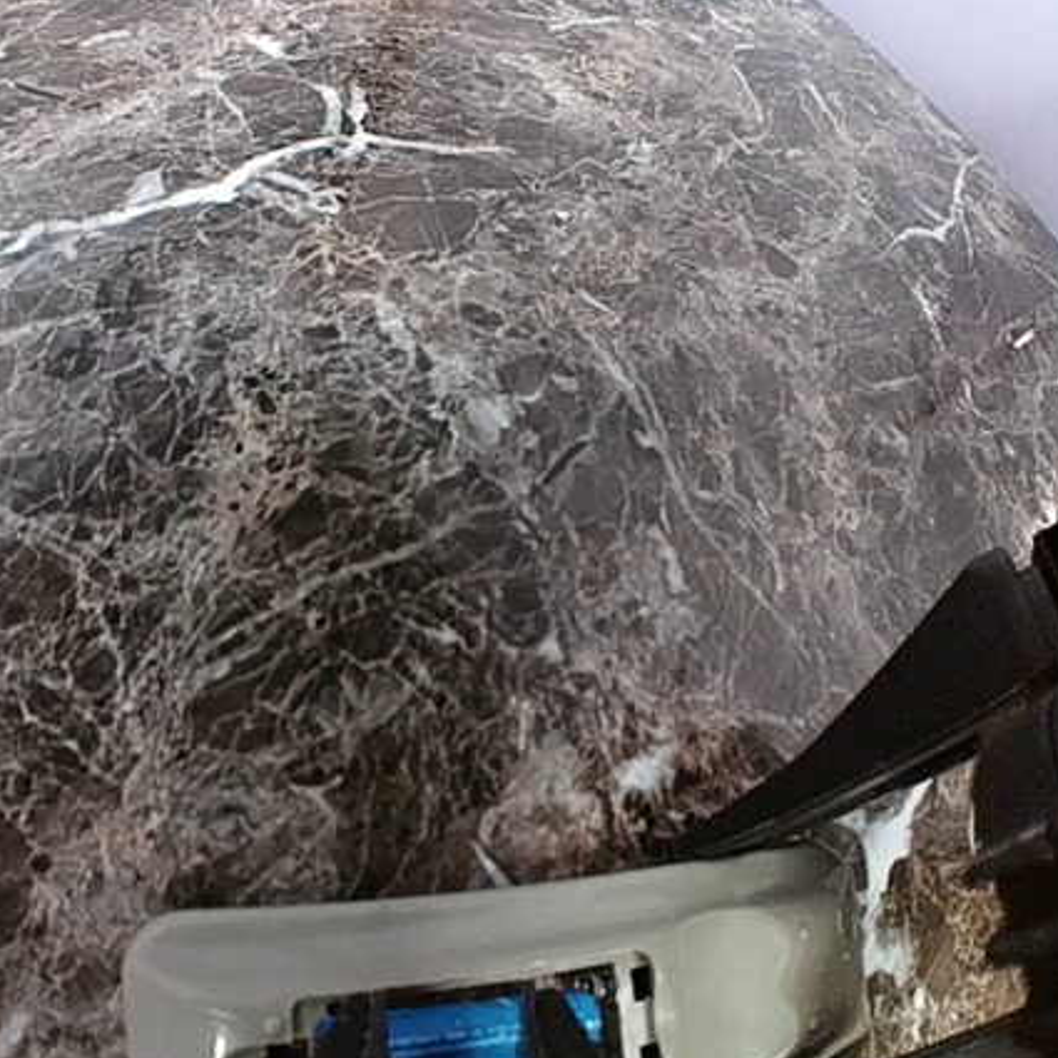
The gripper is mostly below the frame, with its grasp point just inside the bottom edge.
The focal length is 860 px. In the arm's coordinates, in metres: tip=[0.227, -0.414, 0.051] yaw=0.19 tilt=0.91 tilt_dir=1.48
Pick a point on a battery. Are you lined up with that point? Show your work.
Battery: pixel (441, 1041)
Where the gripper would land if lowered vertically: (418, 1018)
Offset right in the picture: about 0.003 m
Offset up in the picture: about -0.004 m
Picture right, in the arm's axes = (cos(yaw), sin(yaw)) = (cos(0.19), sin(0.19)) = (0.982, 0.189)
Picture up, in the arm's axes = (-sin(yaw), cos(yaw)) = (-0.189, 0.982)
Move = offset right * picture right + offset up * picture up = 0.003 * (0.982, 0.189) + (-0.004) * (-0.189, 0.982) = (0.004, -0.003) m
New position = tip + move = (0.227, -0.414) + (0.004, -0.003) = (0.231, -0.417) m
Distance to move = sqrt(0.004^2 + (-0.003)^2) = 0.005 m
Lined up (within 0.02 m)? 0.005 < 0.02, so yes
